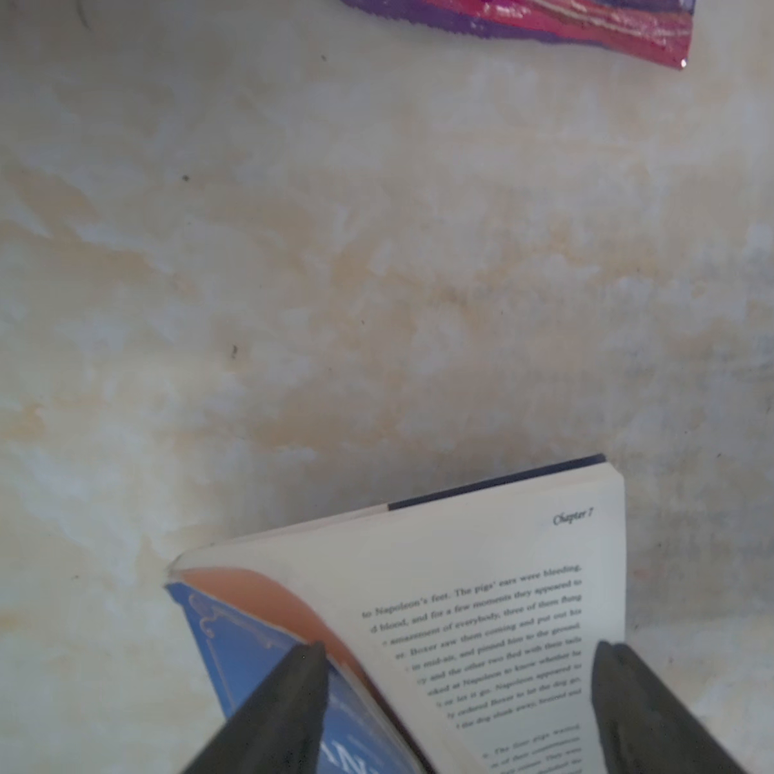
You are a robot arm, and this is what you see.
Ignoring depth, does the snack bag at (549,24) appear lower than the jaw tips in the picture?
No.
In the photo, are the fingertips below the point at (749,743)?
No.
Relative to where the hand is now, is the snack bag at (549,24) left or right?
From what I can see, right.
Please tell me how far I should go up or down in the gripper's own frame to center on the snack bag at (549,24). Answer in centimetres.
Move the gripper 12.8 centimetres up.
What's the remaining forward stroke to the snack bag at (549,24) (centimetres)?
11.9 centimetres along the approach axis.
